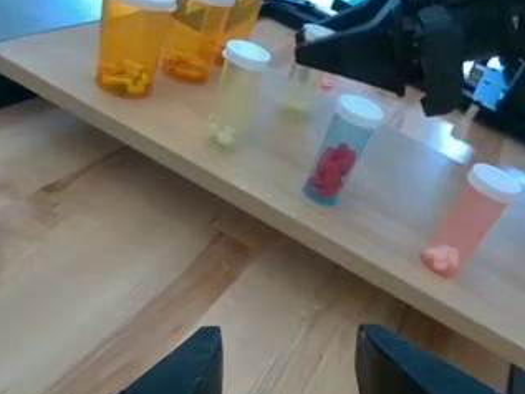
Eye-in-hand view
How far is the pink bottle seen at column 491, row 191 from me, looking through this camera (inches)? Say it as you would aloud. Ten inches
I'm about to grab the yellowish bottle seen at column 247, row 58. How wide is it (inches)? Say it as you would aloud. One inch
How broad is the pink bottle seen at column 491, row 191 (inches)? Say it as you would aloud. One inch
